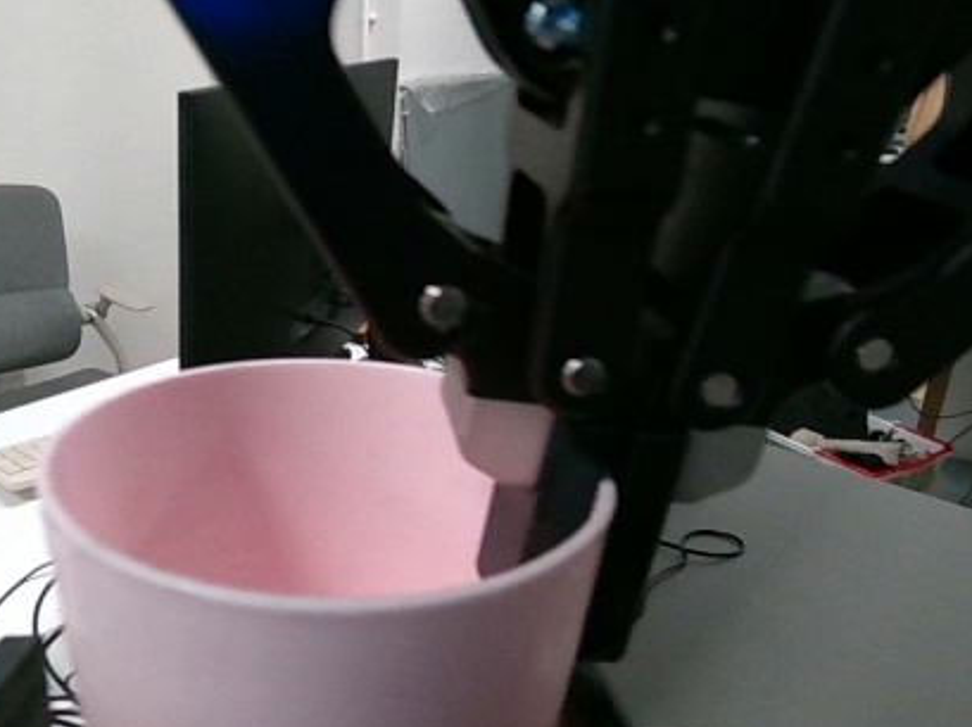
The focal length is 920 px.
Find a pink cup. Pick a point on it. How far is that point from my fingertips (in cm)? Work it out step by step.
Where the fingertips would meet: pixel (296, 697), depth ≈ 16.4 cm
Pink cup: pixel (324, 706), depth ≈ 9.0 cm
Forward = object depth - fingertip depth = 9.0 - 16.4 = -7.4 cm
Right of the fingertips ≈ 0.7 cm
Down from the fingertips ≈ -2.7 cm
Straight-line distance = √(forward² + right² + down²) = √((-7.4)² + 0.7² + (-2.7)²) = 7.9 cm
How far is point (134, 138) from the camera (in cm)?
251.2
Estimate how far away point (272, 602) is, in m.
0.087
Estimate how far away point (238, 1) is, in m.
0.095
